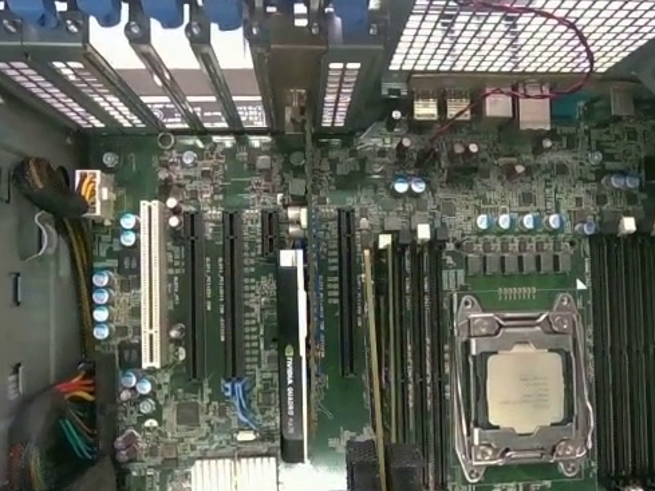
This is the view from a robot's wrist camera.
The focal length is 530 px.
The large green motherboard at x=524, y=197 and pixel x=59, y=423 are 26 cm apart.
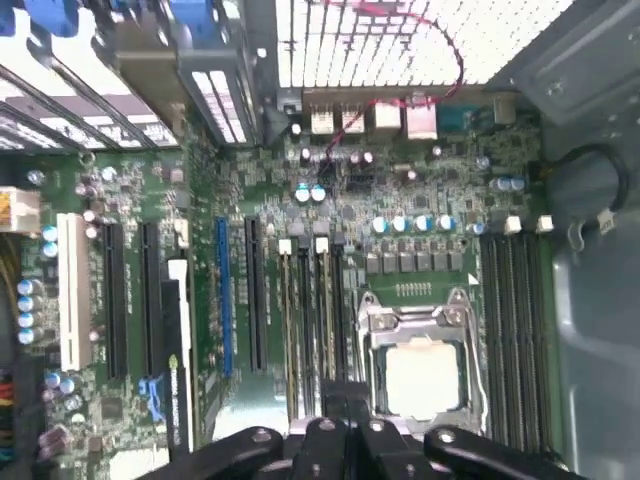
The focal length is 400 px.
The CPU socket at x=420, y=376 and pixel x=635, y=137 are 17 cm apart.
